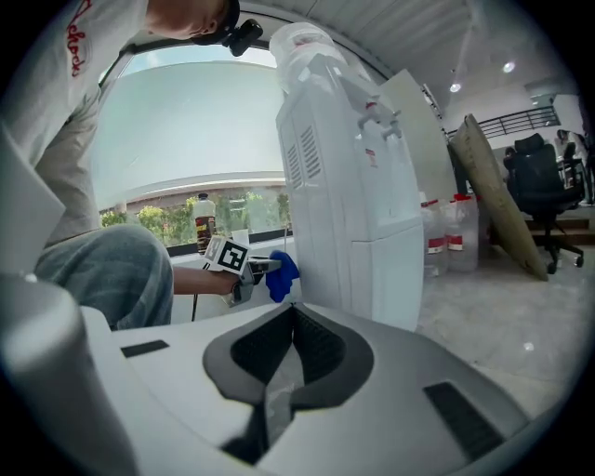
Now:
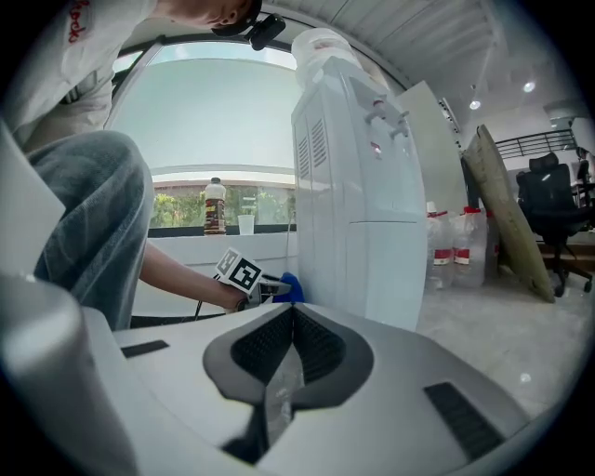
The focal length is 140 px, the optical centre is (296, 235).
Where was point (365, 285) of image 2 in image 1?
[371, 299]
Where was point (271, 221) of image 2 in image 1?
[265, 226]
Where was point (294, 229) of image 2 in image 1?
[290, 234]
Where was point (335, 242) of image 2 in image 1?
[336, 256]
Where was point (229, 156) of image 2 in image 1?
[213, 164]
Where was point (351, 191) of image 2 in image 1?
[351, 206]
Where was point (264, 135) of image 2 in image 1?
[248, 138]
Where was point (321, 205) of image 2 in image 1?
[318, 218]
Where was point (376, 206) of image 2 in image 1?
[377, 222]
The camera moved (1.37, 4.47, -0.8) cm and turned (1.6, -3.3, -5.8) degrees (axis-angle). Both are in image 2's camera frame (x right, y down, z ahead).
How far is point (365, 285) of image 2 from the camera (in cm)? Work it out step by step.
In image 1: (371, 299)
Lens distortion: too large to triangulate
Depth: about 20.6 cm
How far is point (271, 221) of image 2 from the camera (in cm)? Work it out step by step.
In image 1: (265, 226)
Lens distortion: small
Without the rotation = (265, 226) rotated by (-1.6, 3.3, 5.8) degrees = (274, 227)
Disparity in y = 227 - 221 = 6 px, too small to triangulate
Depth: about 92.9 cm
